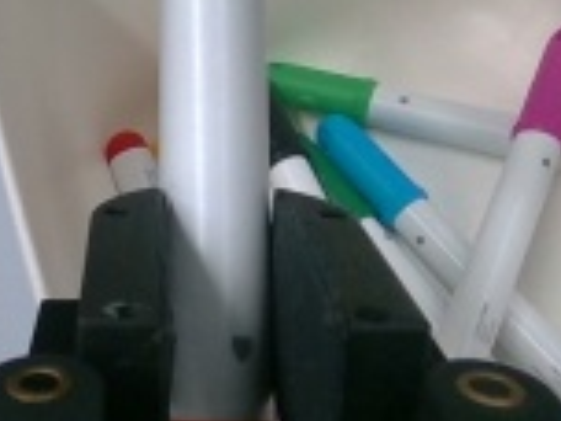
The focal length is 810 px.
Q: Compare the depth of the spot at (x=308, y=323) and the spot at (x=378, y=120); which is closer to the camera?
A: The spot at (x=308, y=323)
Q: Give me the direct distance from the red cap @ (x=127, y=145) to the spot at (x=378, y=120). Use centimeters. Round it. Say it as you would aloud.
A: Nine centimetres
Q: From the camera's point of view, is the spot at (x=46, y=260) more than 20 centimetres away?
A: Nope
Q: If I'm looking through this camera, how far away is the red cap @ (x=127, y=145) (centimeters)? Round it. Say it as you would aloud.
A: Twenty-seven centimetres
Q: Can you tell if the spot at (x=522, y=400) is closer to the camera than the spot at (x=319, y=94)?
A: Yep
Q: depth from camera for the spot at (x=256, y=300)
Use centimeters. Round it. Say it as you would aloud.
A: Ten centimetres
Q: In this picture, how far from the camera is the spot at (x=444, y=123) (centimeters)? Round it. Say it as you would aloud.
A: Twenty-nine centimetres
